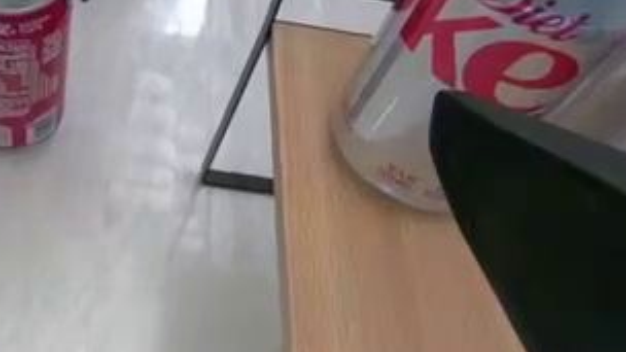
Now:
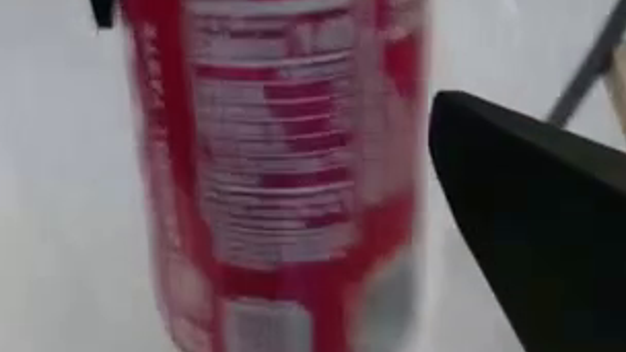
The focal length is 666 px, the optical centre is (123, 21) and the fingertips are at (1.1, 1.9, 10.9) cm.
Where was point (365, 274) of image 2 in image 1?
[33, 119]
